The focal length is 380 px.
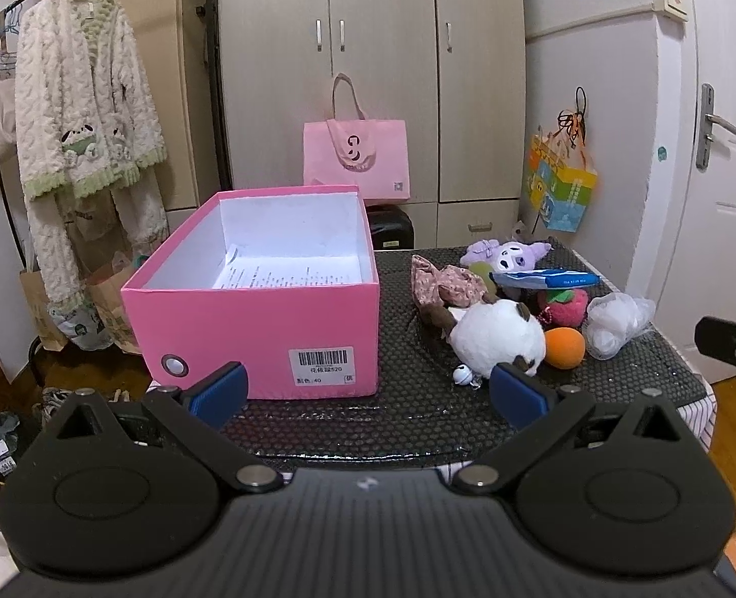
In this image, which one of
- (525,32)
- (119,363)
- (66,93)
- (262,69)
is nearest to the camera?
(66,93)

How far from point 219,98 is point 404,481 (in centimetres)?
132.4

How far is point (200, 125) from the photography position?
1.195 meters

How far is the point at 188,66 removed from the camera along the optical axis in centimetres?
104.1

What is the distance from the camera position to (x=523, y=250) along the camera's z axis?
1.544 ft

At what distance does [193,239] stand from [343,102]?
87.2cm

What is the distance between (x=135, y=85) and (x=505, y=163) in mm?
1305

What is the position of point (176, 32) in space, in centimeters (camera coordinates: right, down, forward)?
(-65.2, -89.3, 92.6)

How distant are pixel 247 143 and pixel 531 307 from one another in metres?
1.009

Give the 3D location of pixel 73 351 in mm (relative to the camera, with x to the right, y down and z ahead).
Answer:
(-1299, 256, 1292)

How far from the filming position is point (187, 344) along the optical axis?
27.4 centimetres

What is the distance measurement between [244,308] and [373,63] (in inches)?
42.09

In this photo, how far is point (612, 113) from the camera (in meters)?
0.743

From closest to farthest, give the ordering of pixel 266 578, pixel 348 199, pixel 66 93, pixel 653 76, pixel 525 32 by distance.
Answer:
pixel 266 578
pixel 348 199
pixel 653 76
pixel 66 93
pixel 525 32

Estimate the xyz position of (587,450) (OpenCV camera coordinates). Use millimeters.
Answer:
(44, 31, 63)

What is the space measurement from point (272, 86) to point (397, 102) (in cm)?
40.3

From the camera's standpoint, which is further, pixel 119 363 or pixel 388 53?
pixel 119 363

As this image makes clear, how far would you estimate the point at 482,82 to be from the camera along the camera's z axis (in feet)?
3.608

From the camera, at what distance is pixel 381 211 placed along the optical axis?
1128mm

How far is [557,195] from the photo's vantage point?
912 millimetres

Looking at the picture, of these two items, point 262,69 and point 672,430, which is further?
point 262,69

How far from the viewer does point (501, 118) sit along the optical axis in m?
1.174

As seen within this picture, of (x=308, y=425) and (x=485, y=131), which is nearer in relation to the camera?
(x=308, y=425)
